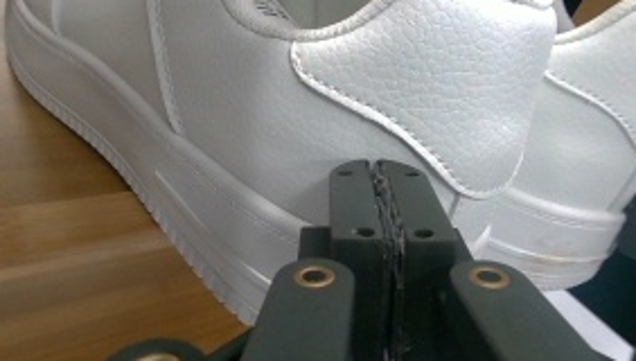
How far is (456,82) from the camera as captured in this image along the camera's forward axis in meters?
0.123

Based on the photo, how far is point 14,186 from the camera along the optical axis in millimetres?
159

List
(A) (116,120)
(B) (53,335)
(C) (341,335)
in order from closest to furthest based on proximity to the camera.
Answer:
(C) (341,335) → (A) (116,120) → (B) (53,335)

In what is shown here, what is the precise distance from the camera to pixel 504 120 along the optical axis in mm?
138

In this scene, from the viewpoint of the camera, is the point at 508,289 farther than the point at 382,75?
No

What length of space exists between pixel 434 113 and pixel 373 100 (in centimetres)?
1.7

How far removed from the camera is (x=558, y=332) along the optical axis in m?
0.062

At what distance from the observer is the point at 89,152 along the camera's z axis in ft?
0.603

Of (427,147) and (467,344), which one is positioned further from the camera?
(427,147)

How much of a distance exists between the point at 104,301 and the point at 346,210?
30.1 cm

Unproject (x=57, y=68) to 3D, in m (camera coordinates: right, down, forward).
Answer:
(-0.095, -0.041, 0.185)

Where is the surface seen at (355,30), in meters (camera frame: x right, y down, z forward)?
(0.009, -0.034, 0.114)

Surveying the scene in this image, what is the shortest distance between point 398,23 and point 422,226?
0.049 m

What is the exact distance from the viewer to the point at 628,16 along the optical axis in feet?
0.532

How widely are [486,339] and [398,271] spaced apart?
25mm

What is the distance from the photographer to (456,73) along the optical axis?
121 millimetres

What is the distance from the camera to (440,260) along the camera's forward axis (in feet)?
0.272

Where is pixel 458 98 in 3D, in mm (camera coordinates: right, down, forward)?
(36, -21, 125)

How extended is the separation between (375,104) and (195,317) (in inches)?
11.03

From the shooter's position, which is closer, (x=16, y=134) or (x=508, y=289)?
(x=508, y=289)

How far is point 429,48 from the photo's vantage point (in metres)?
0.115

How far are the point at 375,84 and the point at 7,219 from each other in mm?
116

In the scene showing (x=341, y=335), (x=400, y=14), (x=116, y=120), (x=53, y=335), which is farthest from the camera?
(x=53, y=335)
